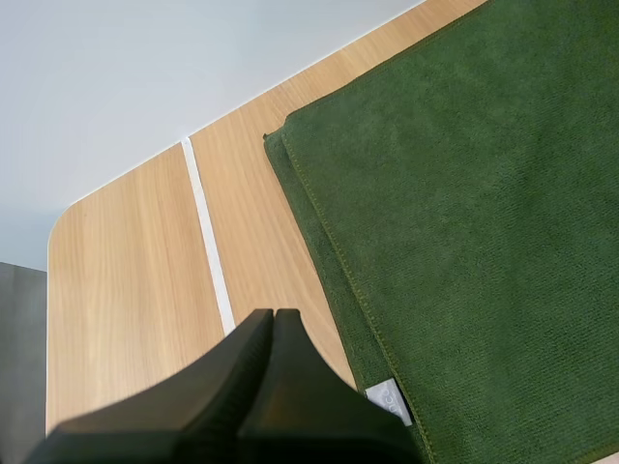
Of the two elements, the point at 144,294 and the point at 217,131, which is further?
the point at 217,131

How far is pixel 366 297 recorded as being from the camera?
0.29m

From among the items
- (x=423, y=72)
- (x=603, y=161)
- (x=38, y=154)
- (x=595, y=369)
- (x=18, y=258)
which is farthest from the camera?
(x=18, y=258)

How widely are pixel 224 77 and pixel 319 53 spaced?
4.09 inches

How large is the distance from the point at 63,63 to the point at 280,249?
24.8 cm

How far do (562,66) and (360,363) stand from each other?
290 mm

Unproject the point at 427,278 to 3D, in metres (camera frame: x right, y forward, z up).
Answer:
(0.084, 0.282, -0.037)

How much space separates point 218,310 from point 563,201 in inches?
11.56

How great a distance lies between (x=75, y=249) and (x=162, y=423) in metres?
0.47

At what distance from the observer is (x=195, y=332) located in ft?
1.13

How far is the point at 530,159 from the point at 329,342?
21.1cm

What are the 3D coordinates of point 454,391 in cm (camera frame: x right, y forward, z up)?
(9.2, 25.0, -10.8)

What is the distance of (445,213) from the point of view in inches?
11.63

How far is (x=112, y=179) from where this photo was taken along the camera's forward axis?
1.502 feet

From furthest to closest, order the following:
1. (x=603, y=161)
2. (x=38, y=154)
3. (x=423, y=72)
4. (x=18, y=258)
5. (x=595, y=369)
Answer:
(x=18, y=258) > (x=38, y=154) > (x=423, y=72) > (x=603, y=161) > (x=595, y=369)

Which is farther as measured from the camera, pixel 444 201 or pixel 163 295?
pixel 163 295

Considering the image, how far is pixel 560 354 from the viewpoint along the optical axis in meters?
0.24

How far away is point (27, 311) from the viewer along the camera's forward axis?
4.699ft

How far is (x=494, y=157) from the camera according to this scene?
0.30 m

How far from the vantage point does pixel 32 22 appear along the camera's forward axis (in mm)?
289

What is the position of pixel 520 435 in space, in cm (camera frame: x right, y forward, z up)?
(12.7, 23.0, -12.7)

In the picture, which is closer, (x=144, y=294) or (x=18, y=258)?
(x=144, y=294)

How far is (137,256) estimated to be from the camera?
0.40 m
